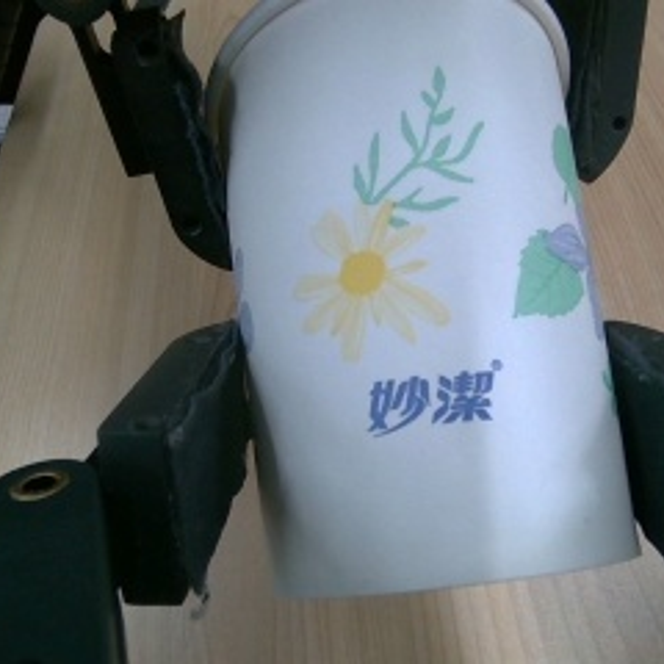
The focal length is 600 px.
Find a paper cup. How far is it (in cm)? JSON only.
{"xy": [441, 444], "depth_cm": 7.0}
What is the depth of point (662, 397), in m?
0.074
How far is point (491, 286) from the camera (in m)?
0.070
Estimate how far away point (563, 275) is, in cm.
7.4
